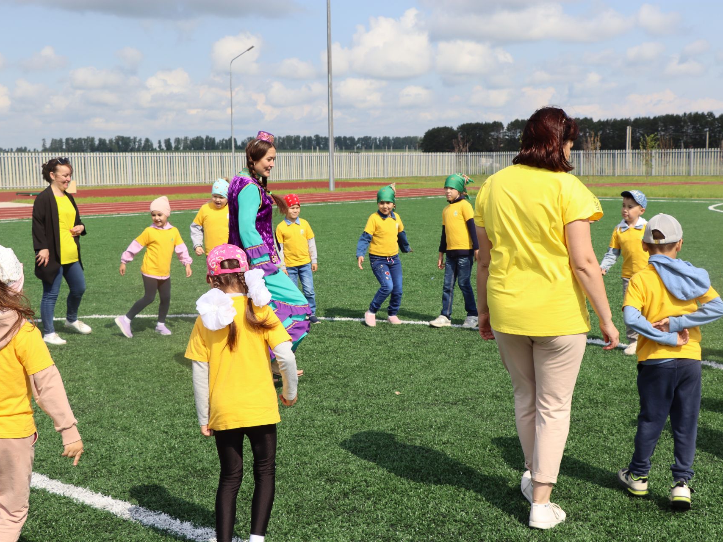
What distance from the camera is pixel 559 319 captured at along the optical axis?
346 cm

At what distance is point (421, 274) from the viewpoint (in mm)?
12842

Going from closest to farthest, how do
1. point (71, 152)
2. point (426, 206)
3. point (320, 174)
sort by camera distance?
point (426, 206), point (71, 152), point (320, 174)

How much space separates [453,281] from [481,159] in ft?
195

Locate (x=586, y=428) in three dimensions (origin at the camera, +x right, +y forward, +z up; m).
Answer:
(1.65, 5.17, -1.15)

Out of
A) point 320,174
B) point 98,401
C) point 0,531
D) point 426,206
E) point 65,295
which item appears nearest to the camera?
point 0,531

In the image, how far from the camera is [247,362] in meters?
3.28

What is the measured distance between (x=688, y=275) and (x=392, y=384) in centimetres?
309

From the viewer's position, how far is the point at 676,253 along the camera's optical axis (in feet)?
13.0

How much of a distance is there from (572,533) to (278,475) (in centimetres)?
180

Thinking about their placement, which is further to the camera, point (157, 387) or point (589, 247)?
point (157, 387)

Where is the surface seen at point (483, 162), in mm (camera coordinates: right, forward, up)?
(11362, 66122, 10154)

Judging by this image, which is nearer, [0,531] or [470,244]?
[0,531]

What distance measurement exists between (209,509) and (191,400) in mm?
2025

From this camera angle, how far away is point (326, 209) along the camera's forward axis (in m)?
28.5

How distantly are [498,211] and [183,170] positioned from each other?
49.8 metres

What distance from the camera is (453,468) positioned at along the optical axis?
4549mm

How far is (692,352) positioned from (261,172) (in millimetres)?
3213

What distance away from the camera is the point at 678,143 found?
69.8m

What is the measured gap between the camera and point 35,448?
5022 millimetres

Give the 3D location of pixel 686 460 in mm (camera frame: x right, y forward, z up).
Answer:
(1805, 3912, -1051)

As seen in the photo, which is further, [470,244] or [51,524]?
[470,244]

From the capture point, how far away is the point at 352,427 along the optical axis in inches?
208
